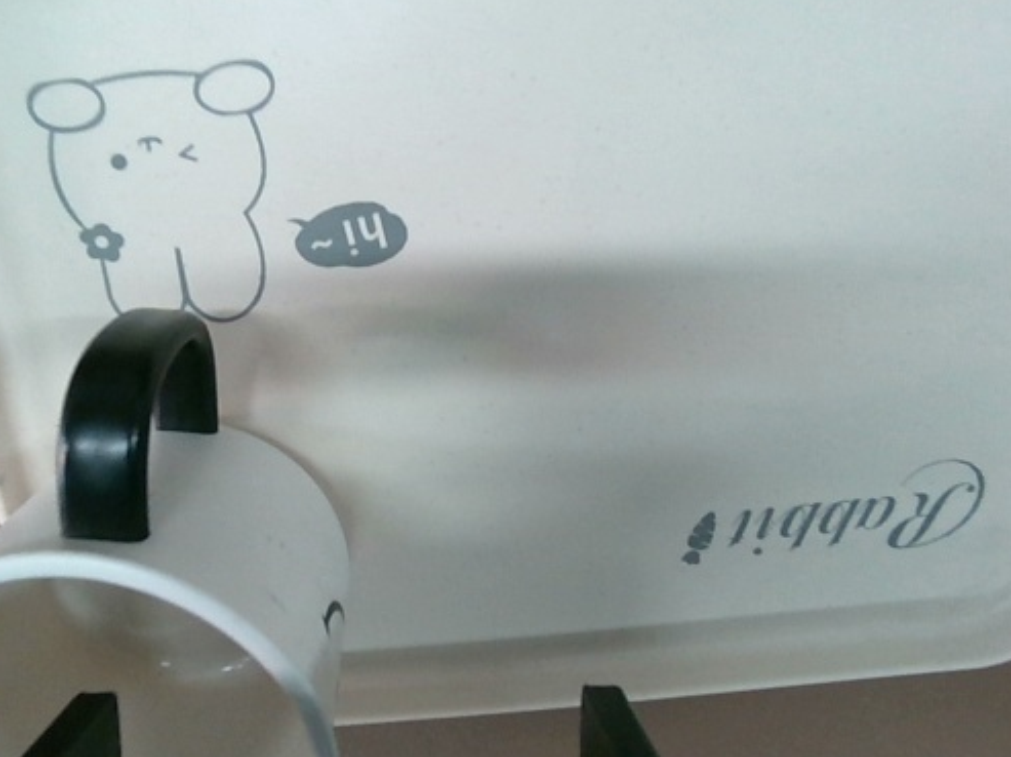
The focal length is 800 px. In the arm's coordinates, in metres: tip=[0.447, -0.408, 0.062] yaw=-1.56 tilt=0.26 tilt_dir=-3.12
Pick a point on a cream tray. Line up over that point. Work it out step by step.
Cream tray: pixel (605, 214)
Spot straight below the gripper: (354, 707)
Error right in the picture ≈ 0.063 m
Error up in the picture ≈ 0.091 m
Picture right, in the arm's axes = (cos(yaw), sin(yaw)) = (cos(-1.56), sin(-1.56)) = (0.011, -1.000)
Picture up, in the arm's axes = (-sin(yaw), cos(yaw)) = (1.000, 0.011)
Move = error right * picture right + error up * picture up = 0.063 * (0.011, -1.000) + 0.091 * (1.000, 0.011) = (0.092, -0.062) m
Goal = tip + move = (0.447, -0.408) + (0.092, -0.062) = (0.539, -0.470) m
Distance to move = sqrt(0.092^2 + (-0.062)^2) = 0.111 m
Already lined up (within 0.02 m)? 0.111 >= 0.02, so no
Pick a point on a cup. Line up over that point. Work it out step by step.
Cup: pixel (197, 714)
Spot straight below the gripper: (354, 707)
Error right in the picture ≈ -0.045 m
Error up in the picture ≈ -0.036 m
Picture right, in the arm's axes = (cos(yaw), sin(yaw)) = (cos(-1.56), sin(-1.56)) = (0.011, -1.000)
Picture up, in the arm's axes = (-sin(yaw), cos(yaw)) = (1.000, 0.011)
Move = error right * picture right + error up * picture up = -0.045 * (0.011, -1.000) + (-0.036) * (1.000, 0.011) = (-0.036, 0.045) m
Goal = tip + move = (0.447, -0.408) + (-0.036, 0.045) = (0.411, -0.363) m
Distance to move = sqrt((-0.036)^2 + 0.045^2) = 0.058 m
Already lined up (within 0.02 m)? 0.058 >= 0.02, so no
